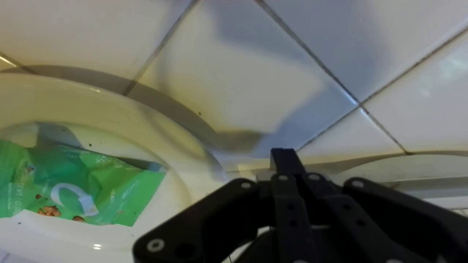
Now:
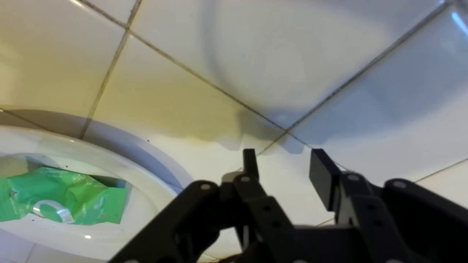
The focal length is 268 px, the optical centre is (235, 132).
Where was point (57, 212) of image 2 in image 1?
[80, 199]
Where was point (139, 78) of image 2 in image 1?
[216, 29]
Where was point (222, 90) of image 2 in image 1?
[308, 49]
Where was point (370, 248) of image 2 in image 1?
on the gripper
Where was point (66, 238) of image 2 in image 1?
[57, 247]
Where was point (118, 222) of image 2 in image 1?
[131, 224]
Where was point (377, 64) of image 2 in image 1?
out of view
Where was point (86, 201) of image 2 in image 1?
[116, 187]
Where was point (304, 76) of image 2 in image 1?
[401, 37]
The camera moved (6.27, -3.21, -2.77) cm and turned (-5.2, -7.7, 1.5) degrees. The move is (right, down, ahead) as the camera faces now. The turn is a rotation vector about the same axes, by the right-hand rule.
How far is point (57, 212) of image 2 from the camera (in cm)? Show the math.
Match in image 1: (80, 199)
Lens distortion: small
Corrected for the turn = (80, 199) rotated by (5.2, 7.7, -1.5) degrees = (128, 173)
Disparity in x = 128 - 57 = 71 px
Pixels from centre = 128 - 235 = -107 px
Depth = (focal length × move right - pixels from centre × move ahead) / disparity = (268 × 6.27 - (-107) × (-2.77)) / 71 = (1680.36 - 296.39) / 71 = 1383.97 / 71 = 19.5 cm
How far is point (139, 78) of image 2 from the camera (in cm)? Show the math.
Match in image 1: (216, 29)
Lens distortion: small
Corrected for the turn = (216, 29) rotated by (5.2, 7.7, -1.5) degrees = (249, 0)
Disparity in x = 249 - 139 = 110 px
Pixels from centre = 249 - 235 = 14 px
Depth = (focal length × move right - pixels from centre × move ahead) / disparity = (268 × 6.27 - 14 × (-2.77)) / 110 = (1680.36 - (-38.78)) / 110 = 1719.14 / 110 = 15.6 cm
